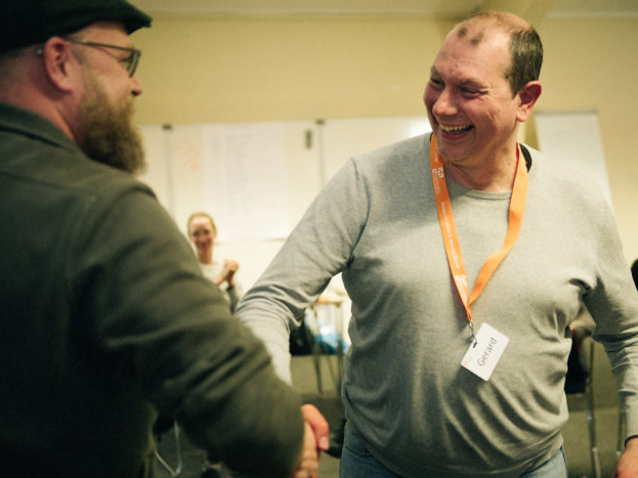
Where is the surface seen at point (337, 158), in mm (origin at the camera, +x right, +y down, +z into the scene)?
(175, -761, 4392)

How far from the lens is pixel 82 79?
67 centimetres

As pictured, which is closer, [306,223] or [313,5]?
[306,223]

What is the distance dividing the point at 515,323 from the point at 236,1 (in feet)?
13.5

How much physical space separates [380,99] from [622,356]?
3791 mm

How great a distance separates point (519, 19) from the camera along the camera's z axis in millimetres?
1004

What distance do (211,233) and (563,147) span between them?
10.9 feet

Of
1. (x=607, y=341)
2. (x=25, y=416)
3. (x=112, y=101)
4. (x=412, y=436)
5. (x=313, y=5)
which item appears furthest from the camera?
(x=313, y=5)

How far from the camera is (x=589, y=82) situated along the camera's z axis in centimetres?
457

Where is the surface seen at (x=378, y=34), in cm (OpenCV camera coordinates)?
(57, -197, 447)

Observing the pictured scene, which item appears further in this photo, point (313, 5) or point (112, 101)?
point (313, 5)

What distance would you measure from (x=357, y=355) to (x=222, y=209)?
3.52m

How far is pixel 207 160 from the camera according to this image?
431 centimetres

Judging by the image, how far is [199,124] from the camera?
4324mm

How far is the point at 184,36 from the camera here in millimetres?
4346

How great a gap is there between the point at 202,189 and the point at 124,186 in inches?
153

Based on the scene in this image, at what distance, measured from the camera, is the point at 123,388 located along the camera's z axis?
2.01 ft

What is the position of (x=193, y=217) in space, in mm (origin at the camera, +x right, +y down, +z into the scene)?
(-1022, -175, 3822)

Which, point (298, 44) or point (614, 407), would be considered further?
point (298, 44)

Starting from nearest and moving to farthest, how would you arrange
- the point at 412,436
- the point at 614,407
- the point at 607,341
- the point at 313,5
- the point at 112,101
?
the point at 112,101 < the point at 412,436 < the point at 607,341 < the point at 614,407 < the point at 313,5

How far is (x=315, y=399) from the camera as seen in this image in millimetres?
3754

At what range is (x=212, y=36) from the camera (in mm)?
4360

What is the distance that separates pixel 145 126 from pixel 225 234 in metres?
1.22
